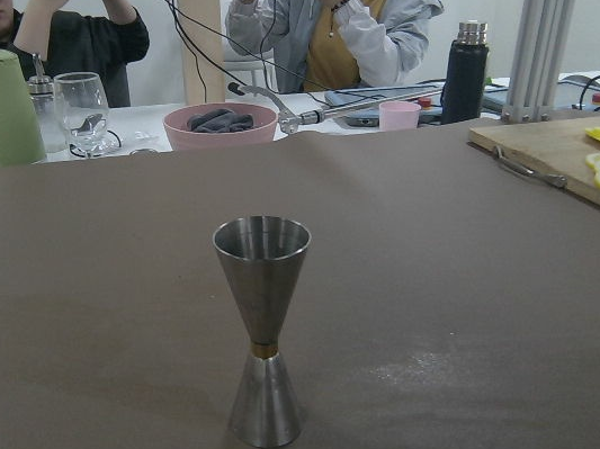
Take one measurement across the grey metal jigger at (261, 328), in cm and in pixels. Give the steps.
Real size: about 12.4 cm
Opposite edges: (261, 216), (261, 447)
Size in pixels = 447 - 216 = 231 px
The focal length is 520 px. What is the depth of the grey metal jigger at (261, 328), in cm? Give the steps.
Depth = focal length * real size / size in pixels = 520 * 12.4 / 231 = 27.9 cm
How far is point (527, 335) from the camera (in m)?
0.355
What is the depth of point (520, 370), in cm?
32.6
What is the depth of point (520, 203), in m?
0.541
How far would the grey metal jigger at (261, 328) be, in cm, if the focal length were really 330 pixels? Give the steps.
Depth = focal length * real size / size in pixels = 330 * 12.4 / 231 = 17.7 cm
